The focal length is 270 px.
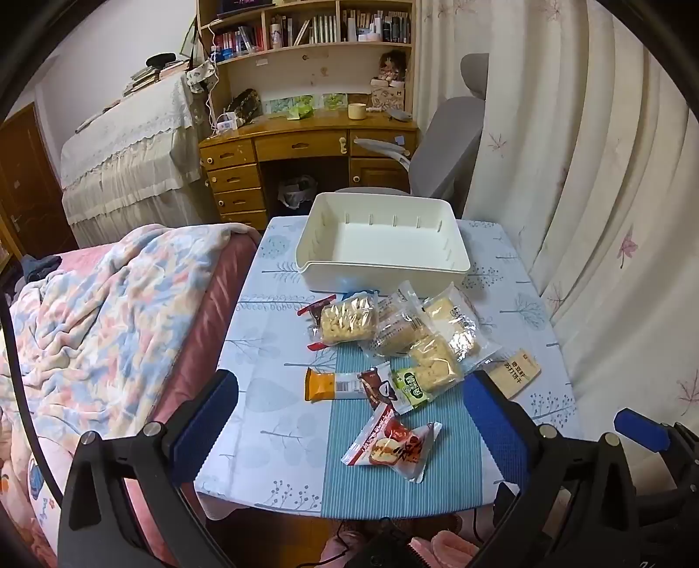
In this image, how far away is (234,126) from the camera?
1.265 m

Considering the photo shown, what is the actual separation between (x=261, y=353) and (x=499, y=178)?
68.7 centimetres

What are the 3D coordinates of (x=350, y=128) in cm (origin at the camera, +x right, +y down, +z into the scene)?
(1.1, -82.5, 113.3)

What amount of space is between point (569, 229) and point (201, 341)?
0.922m

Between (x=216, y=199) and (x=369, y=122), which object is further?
(x=216, y=199)

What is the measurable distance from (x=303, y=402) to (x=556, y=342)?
1.614ft

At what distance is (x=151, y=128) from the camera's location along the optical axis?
103.7 cm

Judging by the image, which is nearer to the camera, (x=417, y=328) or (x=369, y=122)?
(x=417, y=328)

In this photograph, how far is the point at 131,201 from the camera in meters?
1.265

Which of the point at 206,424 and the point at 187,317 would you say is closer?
the point at 206,424

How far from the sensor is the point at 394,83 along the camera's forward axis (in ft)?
3.985

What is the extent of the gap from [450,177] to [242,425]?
76.0cm

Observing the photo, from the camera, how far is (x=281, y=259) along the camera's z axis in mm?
654

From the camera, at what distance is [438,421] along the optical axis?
40.7 centimetres

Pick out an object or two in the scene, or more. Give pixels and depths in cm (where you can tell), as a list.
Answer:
- empty white tray (455, 262)
- snack packets (393, 332): 45.4 cm
- tabletop (271, 406): 43.0 cm

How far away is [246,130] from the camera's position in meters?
1.222

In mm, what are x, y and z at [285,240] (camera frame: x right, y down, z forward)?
(-168, -149, 698)

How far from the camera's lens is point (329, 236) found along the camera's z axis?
2.261ft
